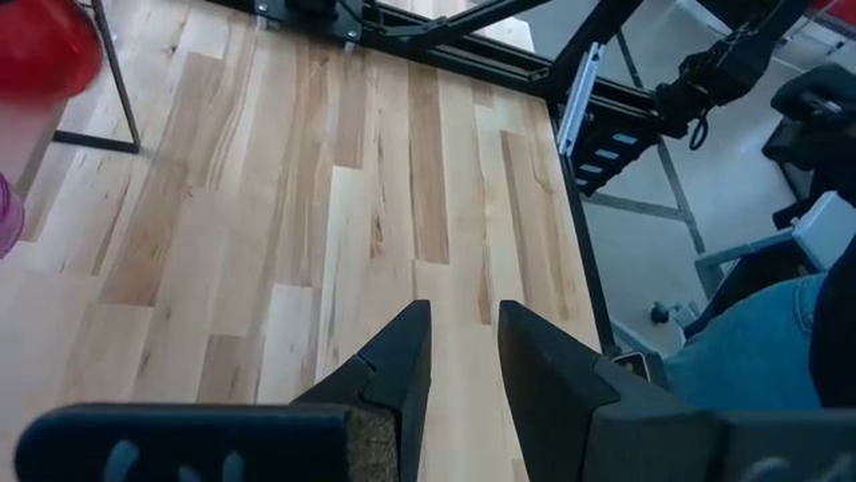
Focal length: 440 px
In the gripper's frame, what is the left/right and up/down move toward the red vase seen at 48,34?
left by 20.6 cm / up by 8.1 cm

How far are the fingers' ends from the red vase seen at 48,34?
26.6 cm

